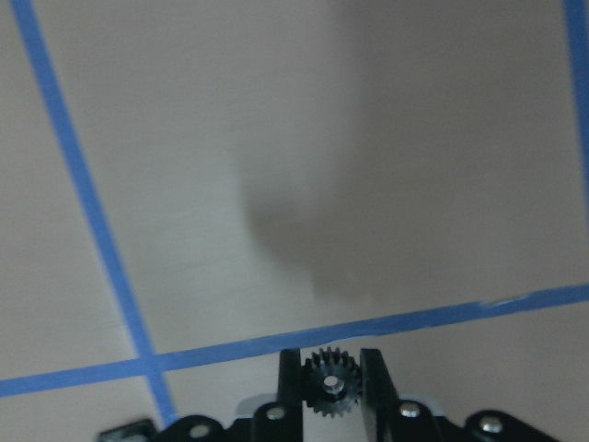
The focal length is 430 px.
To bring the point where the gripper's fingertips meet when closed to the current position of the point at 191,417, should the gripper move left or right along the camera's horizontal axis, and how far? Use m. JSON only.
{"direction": "left", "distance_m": 0.039}

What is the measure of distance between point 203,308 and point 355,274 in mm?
79

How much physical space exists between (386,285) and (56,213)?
16.7 centimetres

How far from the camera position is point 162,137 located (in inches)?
7.94

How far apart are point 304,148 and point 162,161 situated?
0.068m

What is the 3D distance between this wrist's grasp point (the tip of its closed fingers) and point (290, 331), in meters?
0.061

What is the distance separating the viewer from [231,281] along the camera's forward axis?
21.5 centimetres

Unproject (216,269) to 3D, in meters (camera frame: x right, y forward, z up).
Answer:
(-0.040, 0.214, -0.023)

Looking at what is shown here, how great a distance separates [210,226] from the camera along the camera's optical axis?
0.688ft

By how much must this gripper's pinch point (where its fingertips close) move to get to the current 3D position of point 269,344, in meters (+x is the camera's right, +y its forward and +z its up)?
(-0.027, 0.061, -0.006)

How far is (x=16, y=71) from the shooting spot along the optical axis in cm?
19.7

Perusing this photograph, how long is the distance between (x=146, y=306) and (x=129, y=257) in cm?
2.7

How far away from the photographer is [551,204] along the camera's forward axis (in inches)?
8.00

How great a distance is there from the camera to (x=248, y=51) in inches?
7.61

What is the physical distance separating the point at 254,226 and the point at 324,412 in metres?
0.111

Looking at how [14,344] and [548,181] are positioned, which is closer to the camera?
[548,181]

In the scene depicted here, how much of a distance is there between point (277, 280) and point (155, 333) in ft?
0.231

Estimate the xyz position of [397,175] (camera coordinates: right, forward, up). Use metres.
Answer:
(0.048, 0.202, 0.022)

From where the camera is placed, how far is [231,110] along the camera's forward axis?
0.651 feet

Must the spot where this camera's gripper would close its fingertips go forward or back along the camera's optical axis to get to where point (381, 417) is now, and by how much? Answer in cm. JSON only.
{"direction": "back", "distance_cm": 4.8}

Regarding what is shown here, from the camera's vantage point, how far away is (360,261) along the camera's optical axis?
211 millimetres

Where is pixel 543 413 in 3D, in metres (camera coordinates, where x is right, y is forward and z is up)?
(0.130, 0.225, -0.101)

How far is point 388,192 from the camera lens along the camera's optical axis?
8.04 inches

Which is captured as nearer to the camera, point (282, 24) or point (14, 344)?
point (282, 24)
